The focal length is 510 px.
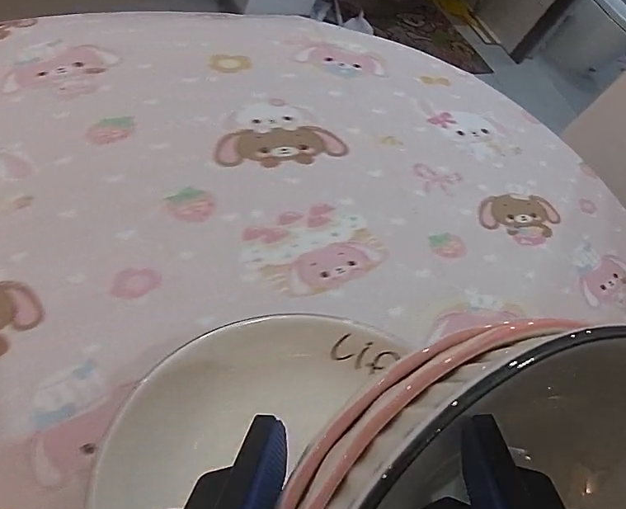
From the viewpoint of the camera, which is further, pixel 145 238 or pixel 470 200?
pixel 470 200

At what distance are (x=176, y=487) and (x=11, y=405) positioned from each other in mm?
97

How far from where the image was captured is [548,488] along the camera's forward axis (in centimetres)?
8.0

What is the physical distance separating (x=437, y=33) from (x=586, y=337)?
2.110m

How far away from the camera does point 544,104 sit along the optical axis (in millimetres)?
1954

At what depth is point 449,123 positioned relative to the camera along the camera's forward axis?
43.4cm

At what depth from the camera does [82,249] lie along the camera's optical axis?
0.892 feet

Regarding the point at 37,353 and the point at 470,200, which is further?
the point at 470,200

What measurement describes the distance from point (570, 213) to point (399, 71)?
0.686 ft

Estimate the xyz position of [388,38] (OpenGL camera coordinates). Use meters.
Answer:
(0.268, 0.825, -1.792)

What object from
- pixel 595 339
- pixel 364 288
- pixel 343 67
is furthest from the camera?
pixel 343 67

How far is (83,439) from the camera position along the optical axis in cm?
22.3

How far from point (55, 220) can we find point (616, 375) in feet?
0.945

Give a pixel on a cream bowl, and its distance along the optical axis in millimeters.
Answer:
[211,425], 231 millimeters

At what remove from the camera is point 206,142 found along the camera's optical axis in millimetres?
337

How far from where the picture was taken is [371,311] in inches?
12.22

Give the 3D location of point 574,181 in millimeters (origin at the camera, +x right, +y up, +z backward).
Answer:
(261, 78, -461)

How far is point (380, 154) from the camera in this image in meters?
0.384

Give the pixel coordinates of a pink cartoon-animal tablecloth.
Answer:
(46, 202)
